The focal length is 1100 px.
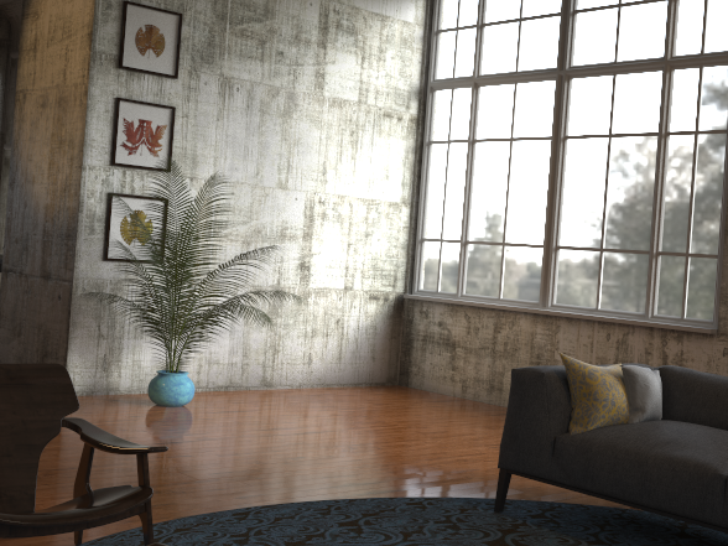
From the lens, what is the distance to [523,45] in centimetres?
1066

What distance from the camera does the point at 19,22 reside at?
20003mm

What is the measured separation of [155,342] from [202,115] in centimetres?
216

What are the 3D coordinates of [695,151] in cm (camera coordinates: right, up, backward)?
(279, 102, -906)

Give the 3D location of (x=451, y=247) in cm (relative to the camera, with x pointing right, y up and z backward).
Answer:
(91, 27, -1132)

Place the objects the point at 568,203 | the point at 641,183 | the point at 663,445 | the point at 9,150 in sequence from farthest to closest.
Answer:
the point at 9,150
the point at 568,203
the point at 641,183
the point at 663,445

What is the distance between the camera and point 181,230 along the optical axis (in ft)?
30.0

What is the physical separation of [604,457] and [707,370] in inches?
145

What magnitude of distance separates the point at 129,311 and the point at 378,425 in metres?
2.46

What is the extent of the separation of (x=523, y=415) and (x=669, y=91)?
177 inches

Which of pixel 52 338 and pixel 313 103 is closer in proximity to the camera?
pixel 52 338

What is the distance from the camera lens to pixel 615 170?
9713 millimetres

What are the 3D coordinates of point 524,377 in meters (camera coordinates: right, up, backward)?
(0.87, -0.57, -5.93)

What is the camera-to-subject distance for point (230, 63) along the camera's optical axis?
10.2m

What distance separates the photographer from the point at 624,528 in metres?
5.88

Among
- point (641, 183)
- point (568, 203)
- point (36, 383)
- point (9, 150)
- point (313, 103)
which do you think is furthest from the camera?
point (9, 150)

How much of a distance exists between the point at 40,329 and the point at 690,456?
252 inches

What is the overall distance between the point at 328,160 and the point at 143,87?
6.90 ft

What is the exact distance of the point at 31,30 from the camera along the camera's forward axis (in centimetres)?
1031

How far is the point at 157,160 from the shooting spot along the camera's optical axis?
29.1 ft

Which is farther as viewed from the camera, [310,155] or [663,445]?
[310,155]

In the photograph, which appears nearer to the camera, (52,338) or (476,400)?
(52,338)

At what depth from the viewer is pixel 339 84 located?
1101 cm
